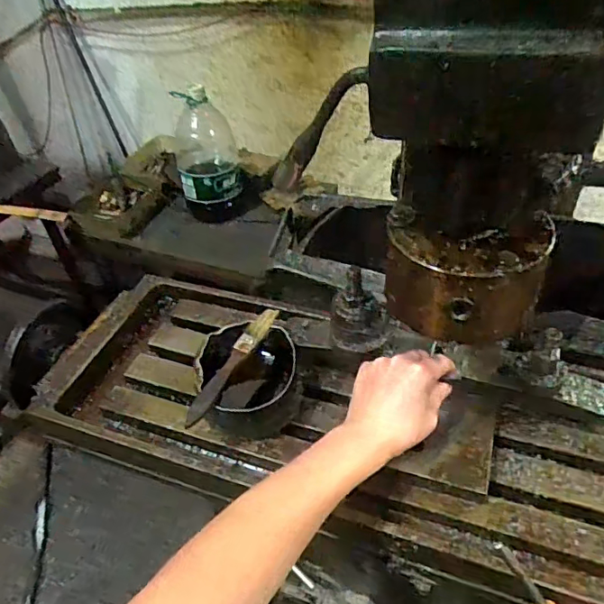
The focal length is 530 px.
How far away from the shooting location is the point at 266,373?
0.589 m

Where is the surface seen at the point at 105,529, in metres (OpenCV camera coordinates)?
(-0.542, 0.626, 1.445)

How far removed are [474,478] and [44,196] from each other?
1.677 metres

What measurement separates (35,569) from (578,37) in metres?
1.591

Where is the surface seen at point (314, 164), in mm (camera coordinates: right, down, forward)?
(40, -455, 1740)

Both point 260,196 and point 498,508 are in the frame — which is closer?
point 498,508

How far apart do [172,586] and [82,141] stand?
2055 mm

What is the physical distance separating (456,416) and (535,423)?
82 millimetres

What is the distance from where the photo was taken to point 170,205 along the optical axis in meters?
1.667

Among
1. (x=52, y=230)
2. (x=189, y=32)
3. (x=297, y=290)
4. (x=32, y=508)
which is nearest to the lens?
(x=297, y=290)

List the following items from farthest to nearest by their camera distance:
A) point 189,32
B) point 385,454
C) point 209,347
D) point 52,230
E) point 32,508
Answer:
point 189,32 > point 52,230 > point 32,508 > point 209,347 > point 385,454

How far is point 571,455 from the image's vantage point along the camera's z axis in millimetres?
490

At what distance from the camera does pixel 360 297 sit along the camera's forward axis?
505 mm

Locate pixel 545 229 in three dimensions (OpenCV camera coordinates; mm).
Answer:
(185, -55, 400)

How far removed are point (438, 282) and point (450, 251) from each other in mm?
30

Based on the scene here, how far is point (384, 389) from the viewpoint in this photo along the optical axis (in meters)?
0.439

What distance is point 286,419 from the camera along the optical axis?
1.741 feet

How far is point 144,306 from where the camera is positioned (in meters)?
0.698

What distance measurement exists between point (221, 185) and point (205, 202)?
0.068 metres

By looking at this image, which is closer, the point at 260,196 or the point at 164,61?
the point at 260,196

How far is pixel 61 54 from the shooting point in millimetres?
1903

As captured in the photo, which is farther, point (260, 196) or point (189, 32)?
point (189, 32)

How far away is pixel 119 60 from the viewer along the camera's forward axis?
197.5cm
